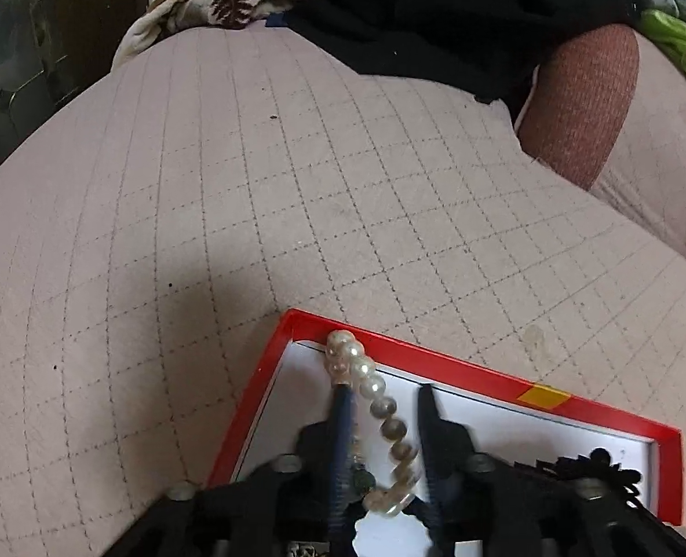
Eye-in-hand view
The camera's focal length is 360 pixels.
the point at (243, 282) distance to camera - 20.4 cm
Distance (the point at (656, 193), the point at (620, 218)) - 7.4 cm
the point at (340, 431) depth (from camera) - 9.5 cm
